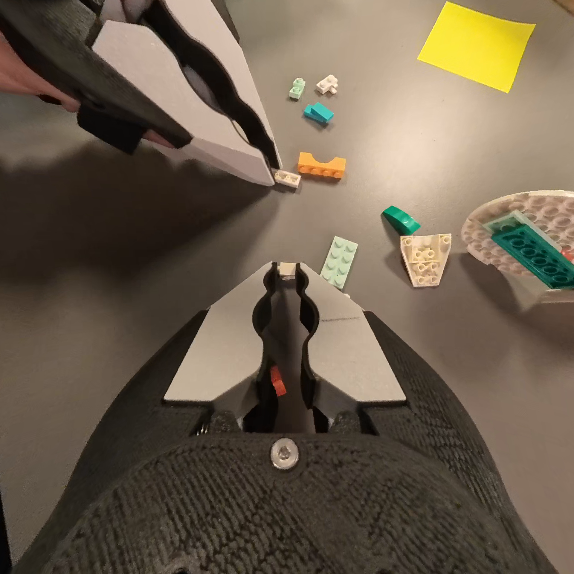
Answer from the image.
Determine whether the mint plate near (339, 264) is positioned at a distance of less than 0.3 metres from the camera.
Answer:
Yep
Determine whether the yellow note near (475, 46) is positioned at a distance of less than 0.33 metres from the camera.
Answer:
Yep
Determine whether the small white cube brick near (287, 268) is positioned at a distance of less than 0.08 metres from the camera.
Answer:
Nope
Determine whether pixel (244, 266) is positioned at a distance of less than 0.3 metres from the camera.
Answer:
Yep
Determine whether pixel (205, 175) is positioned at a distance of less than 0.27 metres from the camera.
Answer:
Yep
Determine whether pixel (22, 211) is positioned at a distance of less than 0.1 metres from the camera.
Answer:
Nope
